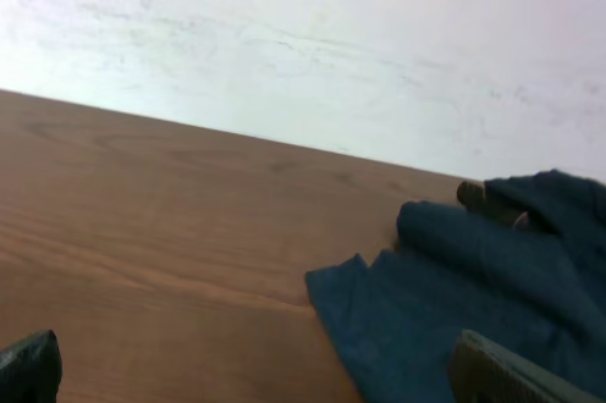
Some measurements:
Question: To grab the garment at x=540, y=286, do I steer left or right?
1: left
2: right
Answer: 2

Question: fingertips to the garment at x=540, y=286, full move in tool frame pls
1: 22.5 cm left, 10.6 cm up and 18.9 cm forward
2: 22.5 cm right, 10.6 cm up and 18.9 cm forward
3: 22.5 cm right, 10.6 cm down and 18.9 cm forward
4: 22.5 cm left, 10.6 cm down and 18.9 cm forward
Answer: 3

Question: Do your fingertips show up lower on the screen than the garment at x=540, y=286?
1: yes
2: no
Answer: 1

